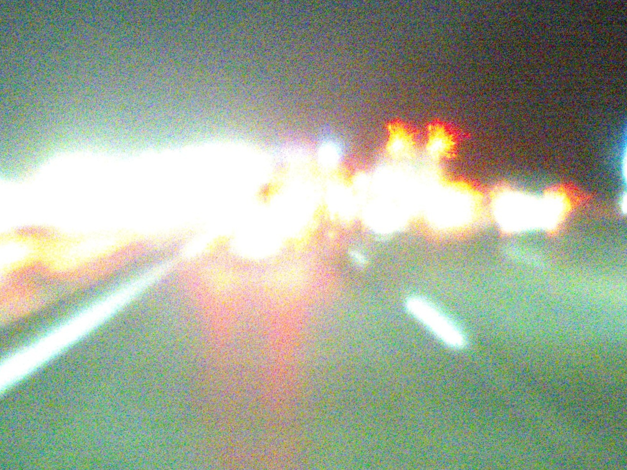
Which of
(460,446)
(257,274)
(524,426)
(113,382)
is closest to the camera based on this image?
(460,446)

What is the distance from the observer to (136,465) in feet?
29.9

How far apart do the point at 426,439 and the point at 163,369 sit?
4592 mm

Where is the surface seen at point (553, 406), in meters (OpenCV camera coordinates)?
(1.72, 1.22, 11.68)

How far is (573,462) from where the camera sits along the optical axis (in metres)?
9.21

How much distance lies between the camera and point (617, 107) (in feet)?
215

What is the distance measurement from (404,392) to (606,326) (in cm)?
675

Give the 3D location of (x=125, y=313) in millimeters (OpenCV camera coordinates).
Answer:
(-2291, 945, 19788)

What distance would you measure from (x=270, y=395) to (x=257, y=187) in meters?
17.7

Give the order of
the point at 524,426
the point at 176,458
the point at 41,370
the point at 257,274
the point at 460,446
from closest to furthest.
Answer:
the point at 176,458
the point at 460,446
the point at 524,426
the point at 41,370
the point at 257,274

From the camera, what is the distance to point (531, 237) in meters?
46.7

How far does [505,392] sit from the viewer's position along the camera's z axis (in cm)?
1220

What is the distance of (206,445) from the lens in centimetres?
959

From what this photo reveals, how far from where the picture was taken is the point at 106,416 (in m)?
10.9

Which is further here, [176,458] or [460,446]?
[460,446]

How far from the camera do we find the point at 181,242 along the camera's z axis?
29.5m

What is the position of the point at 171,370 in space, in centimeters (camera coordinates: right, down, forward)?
(-118, 112, 1353)

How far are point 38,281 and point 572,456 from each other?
69.1 ft

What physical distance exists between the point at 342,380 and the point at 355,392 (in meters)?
0.67

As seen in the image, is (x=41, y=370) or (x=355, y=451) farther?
(x=41, y=370)

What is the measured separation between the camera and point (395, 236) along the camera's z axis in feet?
176

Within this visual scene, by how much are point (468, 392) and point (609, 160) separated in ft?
180

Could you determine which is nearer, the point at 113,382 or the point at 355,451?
the point at 355,451
